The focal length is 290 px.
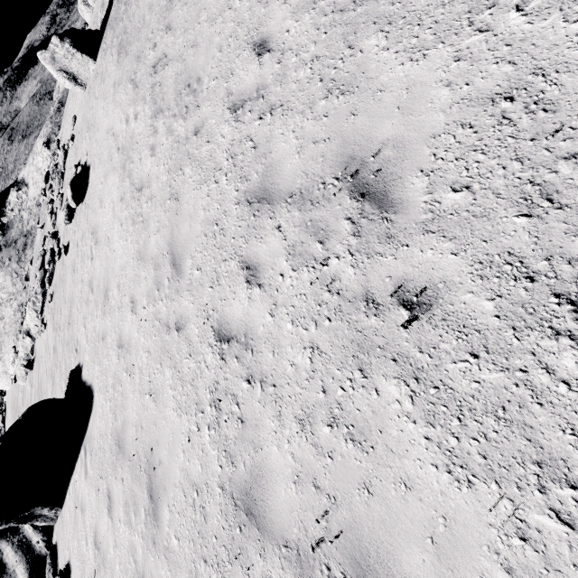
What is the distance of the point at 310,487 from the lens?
122 inches

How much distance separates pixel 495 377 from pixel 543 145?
6.36 feet

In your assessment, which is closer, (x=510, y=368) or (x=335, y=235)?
(x=510, y=368)

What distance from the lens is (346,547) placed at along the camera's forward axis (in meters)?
2.76

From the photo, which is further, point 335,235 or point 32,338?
point 32,338

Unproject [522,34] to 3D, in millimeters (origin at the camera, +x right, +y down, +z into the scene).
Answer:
(2116, -2304, 2619)

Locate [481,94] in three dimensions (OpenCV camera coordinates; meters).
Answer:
(1.83, -1.85, 2.74)

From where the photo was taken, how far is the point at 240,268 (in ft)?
14.5

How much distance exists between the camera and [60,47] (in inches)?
611

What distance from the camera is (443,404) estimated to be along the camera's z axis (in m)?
2.47

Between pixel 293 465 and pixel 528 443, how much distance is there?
2.22 metres

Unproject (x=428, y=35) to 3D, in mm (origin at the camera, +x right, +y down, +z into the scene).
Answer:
(1542, -2799, 3193)

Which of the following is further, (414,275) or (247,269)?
(247,269)

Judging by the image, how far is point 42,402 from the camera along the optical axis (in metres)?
9.17

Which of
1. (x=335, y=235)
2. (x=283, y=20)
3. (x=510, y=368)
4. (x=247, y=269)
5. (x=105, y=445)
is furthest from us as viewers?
(x=105, y=445)

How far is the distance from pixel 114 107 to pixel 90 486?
12888mm

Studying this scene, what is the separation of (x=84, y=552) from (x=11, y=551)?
17.2ft

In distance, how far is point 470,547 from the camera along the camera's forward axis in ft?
7.22

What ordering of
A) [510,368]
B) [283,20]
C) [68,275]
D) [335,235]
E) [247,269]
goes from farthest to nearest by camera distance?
[68,275]
[283,20]
[247,269]
[335,235]
[510,368]

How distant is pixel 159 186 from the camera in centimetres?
705

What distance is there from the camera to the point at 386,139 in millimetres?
3281

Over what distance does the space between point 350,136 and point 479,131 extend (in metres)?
1.41

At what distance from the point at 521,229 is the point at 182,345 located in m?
4.92
